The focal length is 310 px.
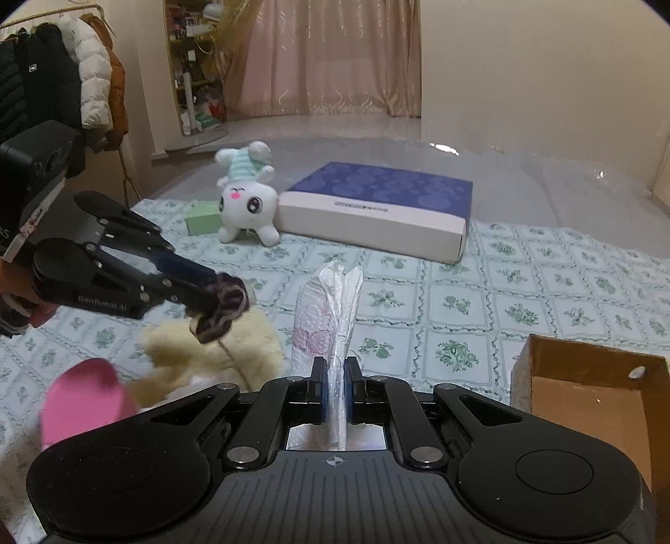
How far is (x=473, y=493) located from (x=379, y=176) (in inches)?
26.81

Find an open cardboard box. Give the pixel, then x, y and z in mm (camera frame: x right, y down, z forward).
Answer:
(586, 398), at (299, 130, 264)

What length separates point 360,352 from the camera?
1.200 ft

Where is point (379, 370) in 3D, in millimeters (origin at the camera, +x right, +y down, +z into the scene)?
(51, 93, 343)

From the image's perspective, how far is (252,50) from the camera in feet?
5.444

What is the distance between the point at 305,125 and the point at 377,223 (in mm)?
1315

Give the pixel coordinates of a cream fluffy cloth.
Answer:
(218,352)

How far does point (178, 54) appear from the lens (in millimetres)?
1336

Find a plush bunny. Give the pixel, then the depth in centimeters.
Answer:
(247,201), 52.0 centimeters

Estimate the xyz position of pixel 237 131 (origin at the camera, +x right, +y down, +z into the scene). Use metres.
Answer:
(-0.578, -0.940, 1.642)

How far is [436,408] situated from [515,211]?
2.295 feet

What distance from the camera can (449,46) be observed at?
0.880m

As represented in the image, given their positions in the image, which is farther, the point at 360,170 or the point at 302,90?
the point at 302,90

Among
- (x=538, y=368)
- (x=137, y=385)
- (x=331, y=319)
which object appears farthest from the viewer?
(x=137, y=385)

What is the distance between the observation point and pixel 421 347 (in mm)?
362

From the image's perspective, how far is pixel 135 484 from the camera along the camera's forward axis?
0.044 meters

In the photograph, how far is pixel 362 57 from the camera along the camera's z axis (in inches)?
62.65

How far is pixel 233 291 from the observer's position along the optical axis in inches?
9.33

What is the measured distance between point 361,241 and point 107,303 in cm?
42.9

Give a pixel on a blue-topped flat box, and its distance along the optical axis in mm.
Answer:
(377,205), 531 mm

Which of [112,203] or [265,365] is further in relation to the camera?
[265,365]
